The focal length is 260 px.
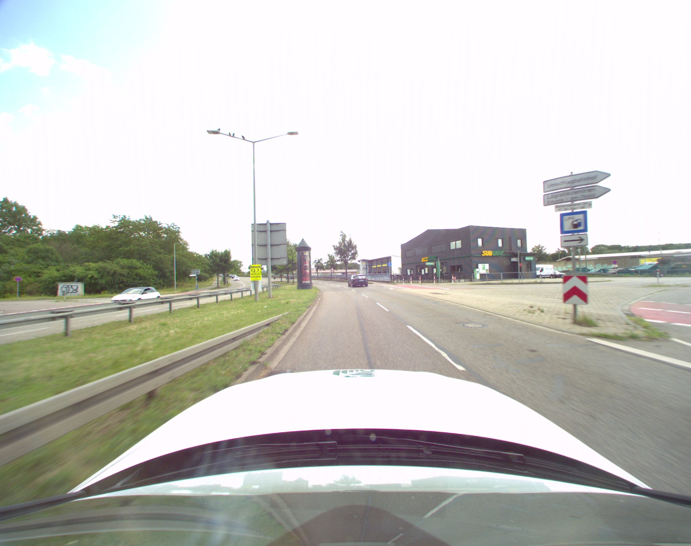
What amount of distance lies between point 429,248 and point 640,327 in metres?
37.1

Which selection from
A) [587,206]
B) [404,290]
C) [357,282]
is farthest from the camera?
[357,282]

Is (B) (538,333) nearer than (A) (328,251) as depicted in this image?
Yes

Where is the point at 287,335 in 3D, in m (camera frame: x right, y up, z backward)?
(-1.51, -1.51, -6.21)

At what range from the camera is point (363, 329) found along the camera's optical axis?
7.16 m

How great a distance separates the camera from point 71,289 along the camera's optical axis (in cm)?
3734

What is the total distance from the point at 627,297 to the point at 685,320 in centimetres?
723

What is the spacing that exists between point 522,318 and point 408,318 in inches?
130

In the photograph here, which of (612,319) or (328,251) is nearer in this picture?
(612,319)

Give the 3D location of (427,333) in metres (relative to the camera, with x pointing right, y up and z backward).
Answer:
(1.94, -1.54, -6.53)

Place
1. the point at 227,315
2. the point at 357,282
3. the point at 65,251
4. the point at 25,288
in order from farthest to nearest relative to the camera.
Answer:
1. the point at 65,251
2. the point at 25,288
3. the point at 357,282
4. the point at 227,315

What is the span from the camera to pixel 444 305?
1144 centimetres

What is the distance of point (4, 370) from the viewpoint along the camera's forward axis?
14.6 ft

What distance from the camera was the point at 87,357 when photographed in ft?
16.8

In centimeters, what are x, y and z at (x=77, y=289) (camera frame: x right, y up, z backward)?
(-3945, -262, -3741)

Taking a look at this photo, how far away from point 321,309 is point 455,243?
30.3m

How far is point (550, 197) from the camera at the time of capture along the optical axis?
23.8 feet

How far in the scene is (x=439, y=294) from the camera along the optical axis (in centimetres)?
1652

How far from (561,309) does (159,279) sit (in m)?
66.1

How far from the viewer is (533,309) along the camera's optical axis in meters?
9.36

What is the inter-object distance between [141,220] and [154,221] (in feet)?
10.8

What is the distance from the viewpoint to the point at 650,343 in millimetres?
4869

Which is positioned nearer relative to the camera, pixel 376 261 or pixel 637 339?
pixel 637 339
